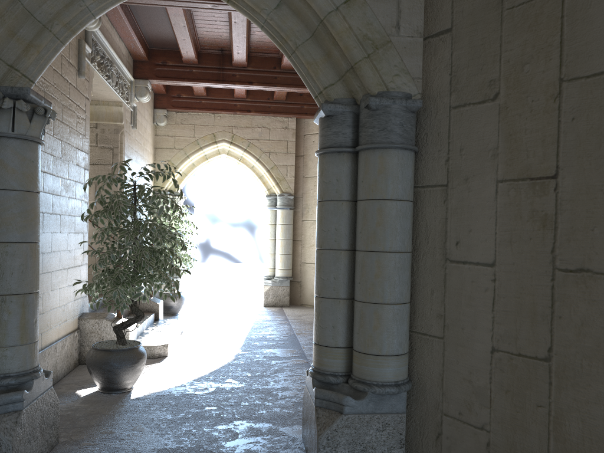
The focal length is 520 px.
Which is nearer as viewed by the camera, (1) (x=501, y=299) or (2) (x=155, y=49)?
(1) (x=501, y=299)

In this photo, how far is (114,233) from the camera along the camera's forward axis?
383cm

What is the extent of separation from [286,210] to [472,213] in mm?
5973

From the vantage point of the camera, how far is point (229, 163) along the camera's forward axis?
983 centimetres

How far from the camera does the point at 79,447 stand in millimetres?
2691

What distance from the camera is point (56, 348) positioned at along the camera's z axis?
378cm

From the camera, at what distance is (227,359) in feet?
15.3

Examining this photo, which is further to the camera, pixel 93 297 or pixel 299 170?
pixel 299 170

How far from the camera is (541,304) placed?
195 cm

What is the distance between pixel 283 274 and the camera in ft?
26.6

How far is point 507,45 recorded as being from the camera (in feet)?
6.79

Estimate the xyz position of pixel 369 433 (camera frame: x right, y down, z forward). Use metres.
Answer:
(0.30, 0.82, 2.34)

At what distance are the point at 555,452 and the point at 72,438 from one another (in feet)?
7.71

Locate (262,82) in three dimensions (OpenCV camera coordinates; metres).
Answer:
(-0.48, -2.07, 6.41)

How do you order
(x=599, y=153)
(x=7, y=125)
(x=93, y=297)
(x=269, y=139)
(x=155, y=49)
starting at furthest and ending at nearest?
(x=269, y=139) → (x=155, y=49) → (x=93, y=297) → (x=7, y=125) → (x=599, y=153)

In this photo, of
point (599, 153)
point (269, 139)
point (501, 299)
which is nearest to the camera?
point (599, 153)

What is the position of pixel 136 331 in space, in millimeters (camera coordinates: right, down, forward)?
(-1478, 723, 4668)

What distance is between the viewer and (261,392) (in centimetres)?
370

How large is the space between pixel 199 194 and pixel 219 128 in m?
2.11

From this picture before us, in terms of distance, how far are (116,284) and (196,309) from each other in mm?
4163

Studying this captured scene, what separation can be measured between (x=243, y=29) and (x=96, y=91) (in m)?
1.63

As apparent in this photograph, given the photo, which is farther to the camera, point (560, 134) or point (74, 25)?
point (74, 25)

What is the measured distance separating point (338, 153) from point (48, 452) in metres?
2.05
